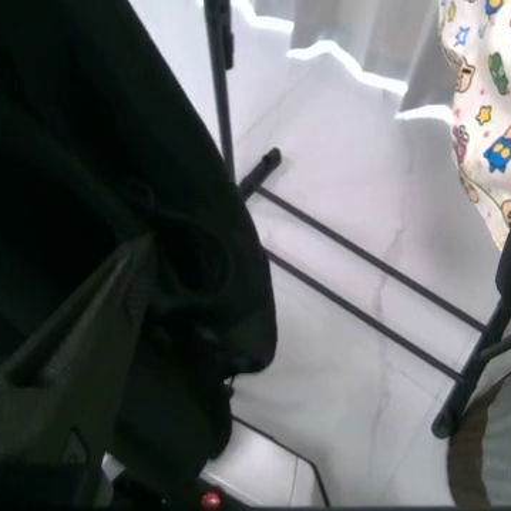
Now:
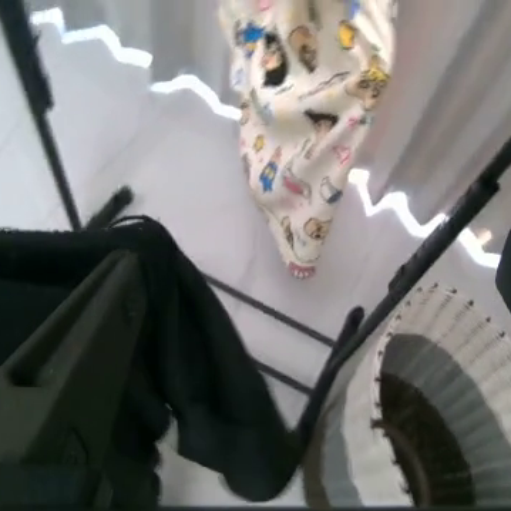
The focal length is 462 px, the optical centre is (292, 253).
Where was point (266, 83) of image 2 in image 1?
out of view
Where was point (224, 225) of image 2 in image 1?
[371, 194]
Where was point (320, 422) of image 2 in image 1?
[474, 412]
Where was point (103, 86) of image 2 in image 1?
[250, 43]
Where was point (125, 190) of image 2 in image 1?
[276, 151]
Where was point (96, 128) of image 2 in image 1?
[244, 88]
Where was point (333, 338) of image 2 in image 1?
[484, 322]
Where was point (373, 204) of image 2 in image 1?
out of view
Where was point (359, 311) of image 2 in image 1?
out of view
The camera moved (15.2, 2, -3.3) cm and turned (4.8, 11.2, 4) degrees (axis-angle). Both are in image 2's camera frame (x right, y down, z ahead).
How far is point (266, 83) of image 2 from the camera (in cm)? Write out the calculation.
Match in image 1: out of view, so can't triangulate
Depth by eye: about 54.7 cm
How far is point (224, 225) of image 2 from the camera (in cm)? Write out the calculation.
Match in image 1: (371, 194)
Lens distortion: small
Without the rotation = (371, 194) rotated by (-4.8, -11.2, -4) degrees = (277, 231)
Parallax in x = 277 - 224 = 53 px
Pixels from centre = 277 - 292 = -15 px
Depth = (focal length * move right - pixels from centre * move ahead) / parallax = (462 * 15.2 - (-15) * (-3.3)) / 53 = (7022.4 - 49.5) / 53 = 6972.9 / 53 = 131.6 cm
